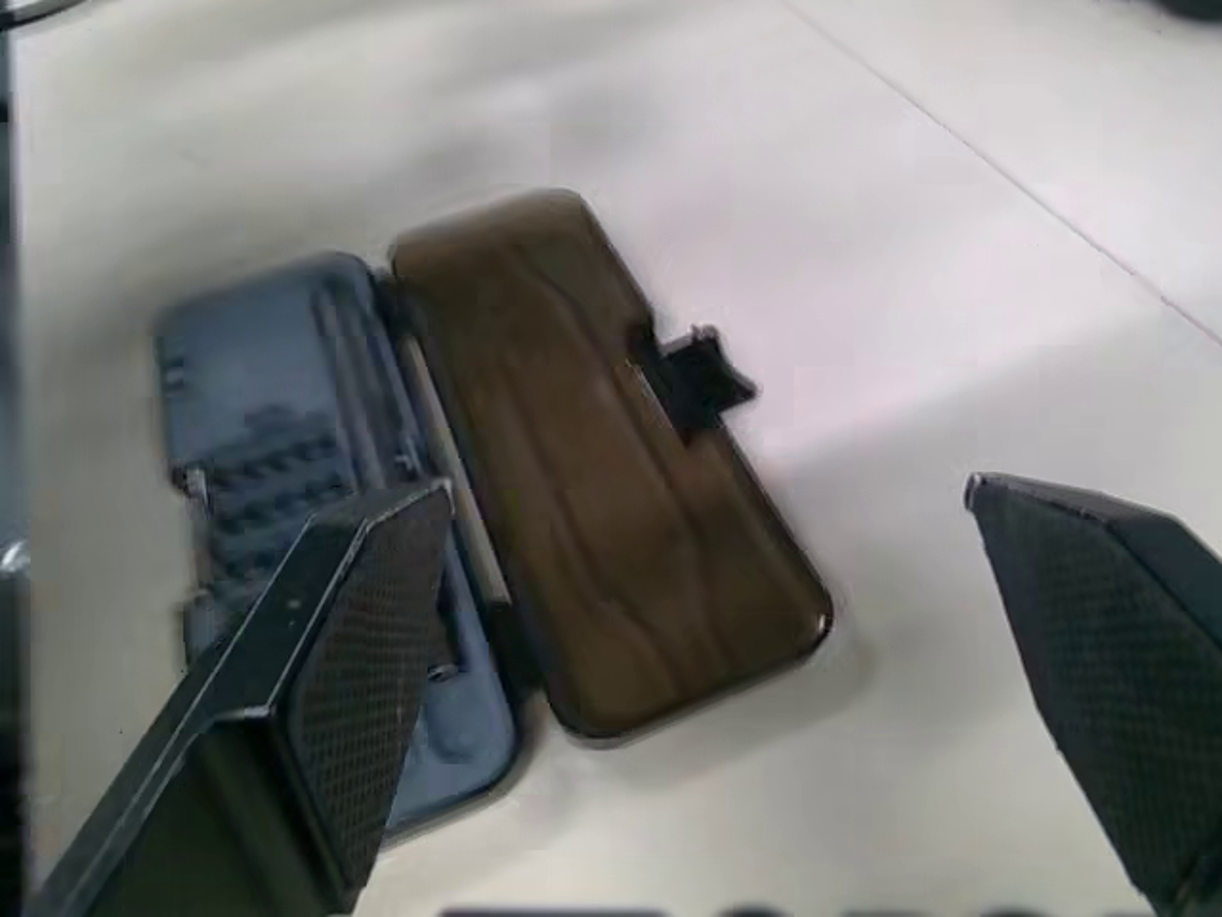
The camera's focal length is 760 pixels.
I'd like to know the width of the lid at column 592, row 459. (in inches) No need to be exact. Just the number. 4
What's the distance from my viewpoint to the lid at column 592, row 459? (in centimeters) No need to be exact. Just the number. 23
